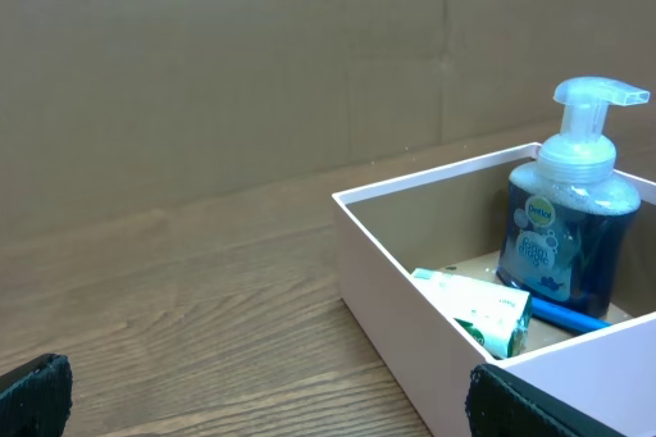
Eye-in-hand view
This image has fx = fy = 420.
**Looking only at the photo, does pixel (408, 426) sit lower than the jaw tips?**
Yes.

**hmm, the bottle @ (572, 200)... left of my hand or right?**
Right.

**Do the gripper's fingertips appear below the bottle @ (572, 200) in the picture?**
Yes.

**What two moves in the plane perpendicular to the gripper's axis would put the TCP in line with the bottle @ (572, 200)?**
Right by 0.201 metres; down by 0.029 metres.

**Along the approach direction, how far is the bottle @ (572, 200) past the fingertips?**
0.184 metres.

